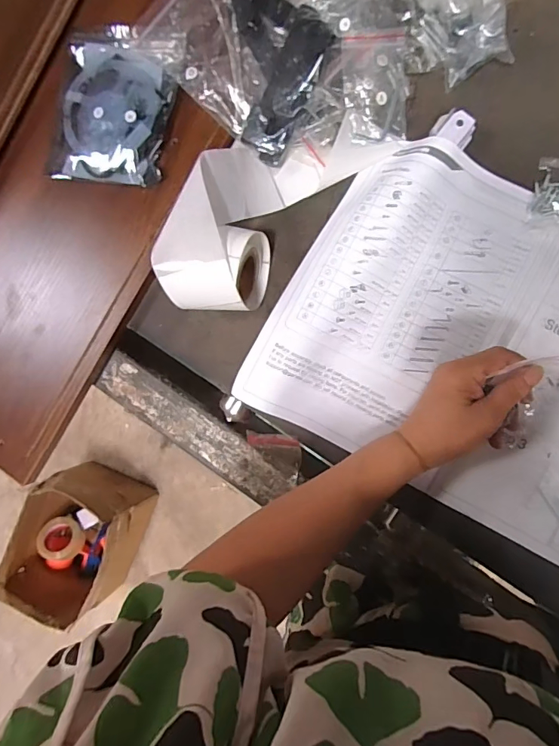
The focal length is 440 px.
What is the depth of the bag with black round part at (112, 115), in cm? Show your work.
Edge pixels: (125, 25), (99, 183)
Actual size ≈ 15.3 cm
Size in the image = √((125 − 99)² + (183 − 25)²) = 160 px
Depth = focal length × actual size ÷ size in the image = 440 × 15.3 ÷ 160 = 42.1 cm
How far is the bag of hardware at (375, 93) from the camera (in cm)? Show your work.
Edge pixels: (374, 32), (377, 143)
Actual size ≈ 9.8 cm
Size in the image = √((377 − 374)² + (143 − 32)²) = 111 px
Depth = focal length × actual size ÷ size in the image = 440 × 9.8 ÷ 111 = 38.8 cm
